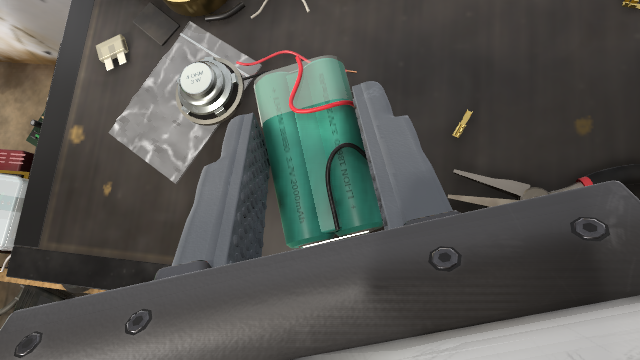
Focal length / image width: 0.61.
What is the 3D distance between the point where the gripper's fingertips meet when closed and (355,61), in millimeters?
96

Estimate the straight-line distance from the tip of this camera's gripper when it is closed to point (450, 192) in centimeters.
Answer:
9.6

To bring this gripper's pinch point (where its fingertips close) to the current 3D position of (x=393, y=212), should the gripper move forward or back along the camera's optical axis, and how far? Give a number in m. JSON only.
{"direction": "back", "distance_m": 0.063}

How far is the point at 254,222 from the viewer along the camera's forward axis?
116mm

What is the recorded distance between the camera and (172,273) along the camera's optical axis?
3.37 inches

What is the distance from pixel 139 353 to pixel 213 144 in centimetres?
18.5

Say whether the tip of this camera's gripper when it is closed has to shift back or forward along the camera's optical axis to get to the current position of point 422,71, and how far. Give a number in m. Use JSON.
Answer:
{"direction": "forward", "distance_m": 0.072}

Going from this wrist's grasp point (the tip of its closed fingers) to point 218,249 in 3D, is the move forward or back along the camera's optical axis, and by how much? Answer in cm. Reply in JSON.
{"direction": "back", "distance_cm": 5.7}

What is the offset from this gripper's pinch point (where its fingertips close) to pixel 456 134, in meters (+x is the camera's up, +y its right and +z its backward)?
(0.002, 0.077, -0.060)

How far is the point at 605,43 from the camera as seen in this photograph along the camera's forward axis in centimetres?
20.9

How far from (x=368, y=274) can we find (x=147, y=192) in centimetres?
20.8

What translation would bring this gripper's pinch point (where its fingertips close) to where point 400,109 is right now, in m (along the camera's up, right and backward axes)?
(0.017, 0.049, -0.069)

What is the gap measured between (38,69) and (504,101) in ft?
2.520

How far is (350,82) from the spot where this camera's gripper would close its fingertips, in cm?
8.8

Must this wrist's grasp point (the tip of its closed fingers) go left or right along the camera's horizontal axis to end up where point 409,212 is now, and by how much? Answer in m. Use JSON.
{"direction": "right", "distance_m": 0.024}

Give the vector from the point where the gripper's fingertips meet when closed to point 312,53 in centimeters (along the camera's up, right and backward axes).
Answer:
(5.3, 0.0, -8.5)

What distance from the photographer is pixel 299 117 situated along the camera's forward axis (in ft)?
0.480

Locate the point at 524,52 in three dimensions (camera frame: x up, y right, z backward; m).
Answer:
(0.069, 0.111, -0.215)

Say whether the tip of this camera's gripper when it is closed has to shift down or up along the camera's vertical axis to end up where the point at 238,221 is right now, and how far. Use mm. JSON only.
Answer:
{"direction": "down", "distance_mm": 33}

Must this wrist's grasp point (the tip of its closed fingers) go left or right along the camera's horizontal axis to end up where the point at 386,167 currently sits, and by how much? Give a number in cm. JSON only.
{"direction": "right", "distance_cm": 2.1}
